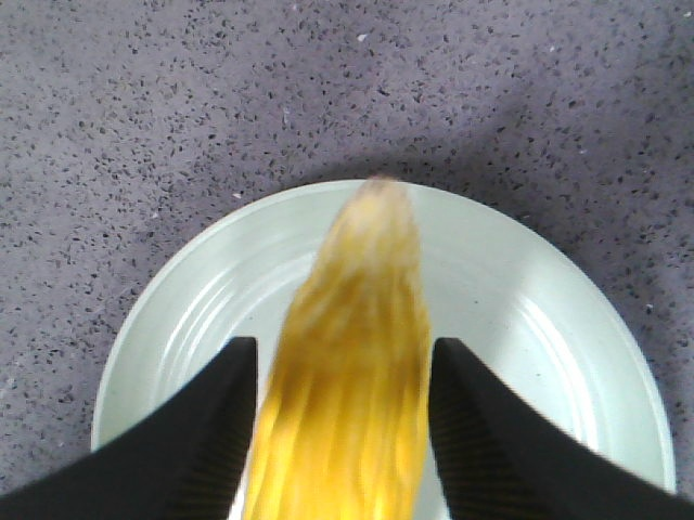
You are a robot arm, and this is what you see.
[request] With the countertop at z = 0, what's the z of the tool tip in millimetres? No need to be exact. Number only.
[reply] 83
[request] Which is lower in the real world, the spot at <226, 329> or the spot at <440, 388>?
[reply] spot at <226, 329>
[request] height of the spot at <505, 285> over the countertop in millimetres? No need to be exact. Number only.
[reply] 20
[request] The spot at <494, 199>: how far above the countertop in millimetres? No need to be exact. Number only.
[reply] 0
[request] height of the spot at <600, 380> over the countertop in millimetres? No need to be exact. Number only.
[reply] 21
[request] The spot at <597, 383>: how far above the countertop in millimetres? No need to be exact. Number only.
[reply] 20
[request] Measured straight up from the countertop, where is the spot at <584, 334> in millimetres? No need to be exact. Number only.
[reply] 23
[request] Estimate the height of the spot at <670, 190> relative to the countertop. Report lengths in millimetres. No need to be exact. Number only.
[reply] 0
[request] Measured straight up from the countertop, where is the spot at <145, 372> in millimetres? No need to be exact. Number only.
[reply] 25
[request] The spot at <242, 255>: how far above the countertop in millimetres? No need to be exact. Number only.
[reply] 21
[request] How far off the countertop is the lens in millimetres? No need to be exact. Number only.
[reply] 202
